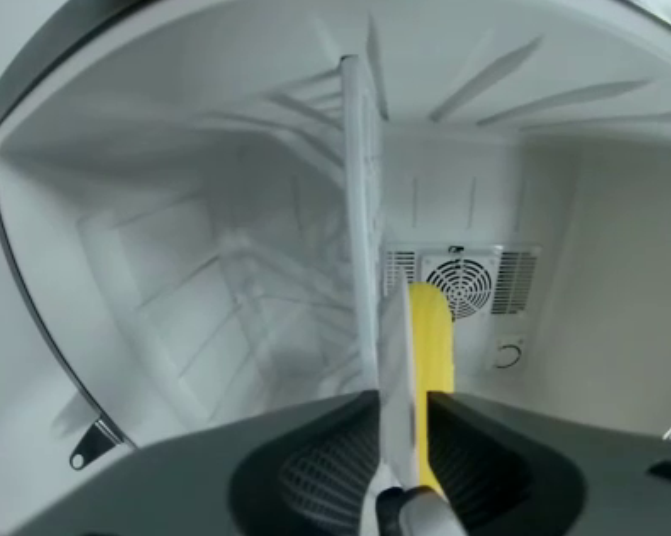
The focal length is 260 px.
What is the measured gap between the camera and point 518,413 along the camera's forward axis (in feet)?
0.196

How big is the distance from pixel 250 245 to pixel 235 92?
0.210m

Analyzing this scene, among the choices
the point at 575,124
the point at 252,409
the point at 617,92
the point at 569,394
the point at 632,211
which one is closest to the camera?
the point at 617,92

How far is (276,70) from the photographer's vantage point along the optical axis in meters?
0.073

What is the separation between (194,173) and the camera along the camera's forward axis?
0.706ft

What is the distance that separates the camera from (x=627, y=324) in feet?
0.412

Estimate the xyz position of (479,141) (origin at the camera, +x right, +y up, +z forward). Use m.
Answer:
(0.127, 0.120, 0.196)

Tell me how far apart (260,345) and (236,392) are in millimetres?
69

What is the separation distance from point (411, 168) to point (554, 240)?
18.1cm

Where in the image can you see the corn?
[430, 336]

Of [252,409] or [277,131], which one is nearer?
[277,131]

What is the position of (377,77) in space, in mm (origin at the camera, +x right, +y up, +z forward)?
(12, 70, 81)

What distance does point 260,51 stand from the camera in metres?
0.061

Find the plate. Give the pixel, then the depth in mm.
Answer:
(362, 256), 92 mm

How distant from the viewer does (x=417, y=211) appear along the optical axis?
0.793ft

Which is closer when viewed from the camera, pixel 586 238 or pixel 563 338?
pixel 586 238

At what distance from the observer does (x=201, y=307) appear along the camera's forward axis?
0.765 feet

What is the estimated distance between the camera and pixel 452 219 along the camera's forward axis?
236mm

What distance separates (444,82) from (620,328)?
0.826 feet
